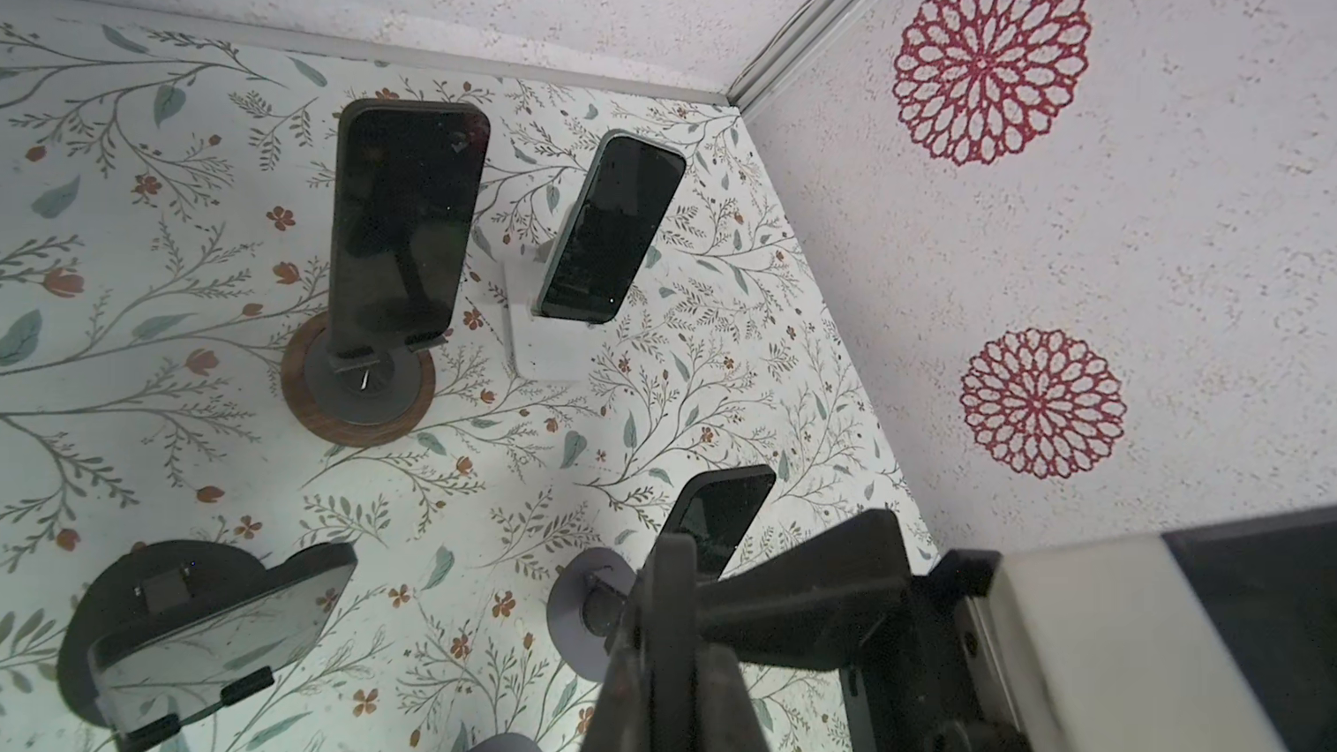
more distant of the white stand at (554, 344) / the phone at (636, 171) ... white stand
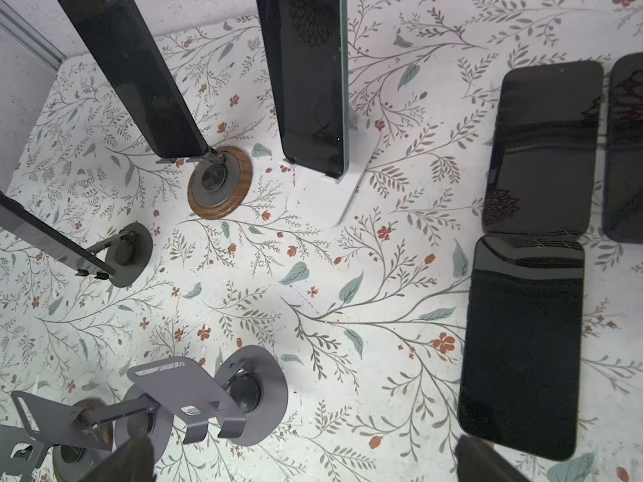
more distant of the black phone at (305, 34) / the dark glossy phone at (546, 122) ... dark glossy phone
